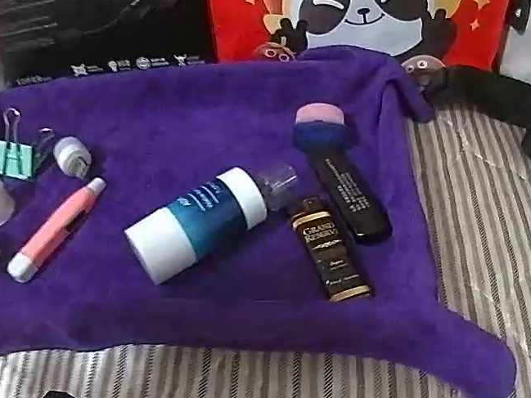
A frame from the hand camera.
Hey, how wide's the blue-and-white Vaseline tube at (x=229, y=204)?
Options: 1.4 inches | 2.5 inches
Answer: 1.4 inches
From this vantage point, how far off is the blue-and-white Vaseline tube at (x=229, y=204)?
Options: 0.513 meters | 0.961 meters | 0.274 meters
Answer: 0.274 meters
